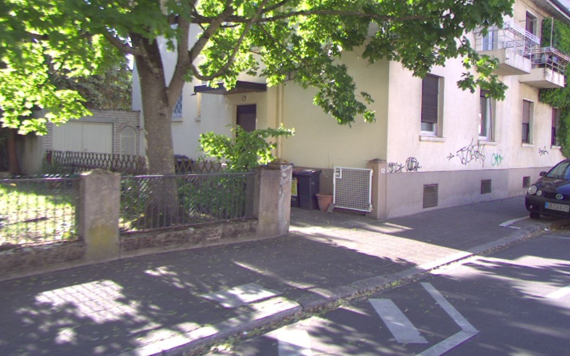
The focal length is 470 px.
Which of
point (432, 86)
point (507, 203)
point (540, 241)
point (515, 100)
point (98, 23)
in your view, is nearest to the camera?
point (98, 23)

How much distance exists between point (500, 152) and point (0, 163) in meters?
17.7

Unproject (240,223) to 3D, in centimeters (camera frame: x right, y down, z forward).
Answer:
(-70, 67, 738)

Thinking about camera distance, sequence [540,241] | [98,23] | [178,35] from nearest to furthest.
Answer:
[98,23] → [178,35] → [540,241]

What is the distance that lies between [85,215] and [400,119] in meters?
7.44

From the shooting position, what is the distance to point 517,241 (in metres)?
8.88

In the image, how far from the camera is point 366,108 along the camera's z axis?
35.6 ft

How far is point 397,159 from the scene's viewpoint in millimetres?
10813

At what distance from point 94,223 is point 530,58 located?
13.7m

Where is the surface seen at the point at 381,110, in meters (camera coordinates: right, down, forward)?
(2.14, -1.46, 10.61)

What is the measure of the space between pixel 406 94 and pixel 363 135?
1.33 m

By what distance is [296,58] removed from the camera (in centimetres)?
1036

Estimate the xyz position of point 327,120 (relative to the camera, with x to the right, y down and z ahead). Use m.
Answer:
(1.04, -1.38, 11.65)

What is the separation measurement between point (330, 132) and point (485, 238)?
4.32 m

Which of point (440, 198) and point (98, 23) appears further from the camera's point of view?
point (440, 198)

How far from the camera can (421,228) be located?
31.3 feet

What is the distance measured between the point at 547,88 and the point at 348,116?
10981 millimetres

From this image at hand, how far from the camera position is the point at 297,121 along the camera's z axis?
12.3m

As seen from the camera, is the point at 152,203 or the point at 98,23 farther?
the point at 152,203

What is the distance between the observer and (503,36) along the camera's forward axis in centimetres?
1513

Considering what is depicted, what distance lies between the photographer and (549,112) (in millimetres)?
18936

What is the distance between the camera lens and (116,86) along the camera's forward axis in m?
23.1

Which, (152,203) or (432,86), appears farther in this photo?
(432,86)
